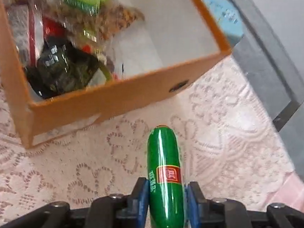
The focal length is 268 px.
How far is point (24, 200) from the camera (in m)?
0.225
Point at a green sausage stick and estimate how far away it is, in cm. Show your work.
Location: (166, 183)
Edges: (150, 188), (182, 185)
Apparent span = sqrt((182 - 150)^2 + (188 - 185)^2) = 32 px
Real span: about 1.7 cm
Depth = focal length * real span / apparent span = 268 * 1.7 / 32 = 14.2 cm
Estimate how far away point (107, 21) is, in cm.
30.5
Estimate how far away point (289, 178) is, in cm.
44.7
